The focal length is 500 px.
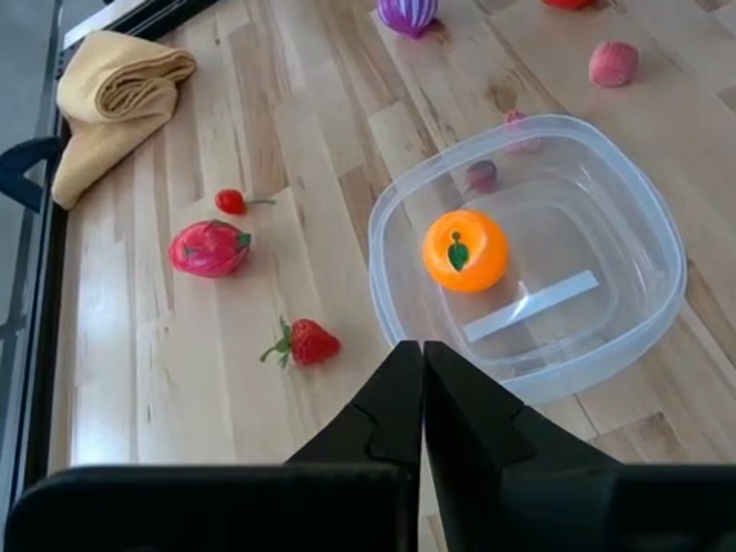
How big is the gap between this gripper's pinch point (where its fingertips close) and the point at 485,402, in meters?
0.03

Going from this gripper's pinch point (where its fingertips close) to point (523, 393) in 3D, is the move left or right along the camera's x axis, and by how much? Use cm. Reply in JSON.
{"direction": "right", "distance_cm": 7.7}

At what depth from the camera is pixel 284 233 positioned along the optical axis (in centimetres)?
42.1

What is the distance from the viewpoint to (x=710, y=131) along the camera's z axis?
30.9 centimetres

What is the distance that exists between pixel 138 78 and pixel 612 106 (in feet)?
1.57

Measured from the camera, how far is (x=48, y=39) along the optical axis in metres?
3.20

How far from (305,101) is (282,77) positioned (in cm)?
5.8

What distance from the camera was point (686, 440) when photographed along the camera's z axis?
0.24 m

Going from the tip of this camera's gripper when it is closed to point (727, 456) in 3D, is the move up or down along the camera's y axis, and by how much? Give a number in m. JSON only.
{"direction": "down", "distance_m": 0.068}

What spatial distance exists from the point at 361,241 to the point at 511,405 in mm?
315

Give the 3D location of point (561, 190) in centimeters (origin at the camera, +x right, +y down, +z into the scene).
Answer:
(13.2, -5.8, 33.4)

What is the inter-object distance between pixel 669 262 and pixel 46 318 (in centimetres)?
53.4

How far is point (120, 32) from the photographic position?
634 mm

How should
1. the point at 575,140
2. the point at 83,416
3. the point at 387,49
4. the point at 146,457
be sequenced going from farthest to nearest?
1. the point at 387,49
2. the point at 83,416
3. the point at 146,457
4. the point at 575,140

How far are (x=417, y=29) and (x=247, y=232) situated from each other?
0.24 meters

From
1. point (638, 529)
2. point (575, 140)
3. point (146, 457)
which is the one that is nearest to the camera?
point (638, 529)

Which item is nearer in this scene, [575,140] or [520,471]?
[520,471]

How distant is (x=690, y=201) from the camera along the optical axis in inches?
11.61

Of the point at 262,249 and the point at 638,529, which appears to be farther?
the point at 262,249

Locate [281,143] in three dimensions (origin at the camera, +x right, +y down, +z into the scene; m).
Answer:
(-0.082, -0.126, 0.475)

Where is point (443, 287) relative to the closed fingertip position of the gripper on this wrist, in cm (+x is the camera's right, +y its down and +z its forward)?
(3.8, -1.2, 22.8)

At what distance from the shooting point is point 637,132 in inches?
12.99

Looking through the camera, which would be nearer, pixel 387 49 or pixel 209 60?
pixel 387 49

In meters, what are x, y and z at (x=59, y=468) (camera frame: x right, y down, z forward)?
(-0.251, 0.157, 0.407)

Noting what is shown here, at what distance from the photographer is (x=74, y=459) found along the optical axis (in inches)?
15.95

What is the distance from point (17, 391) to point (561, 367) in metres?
0.46

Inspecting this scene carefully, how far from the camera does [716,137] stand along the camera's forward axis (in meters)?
0.30
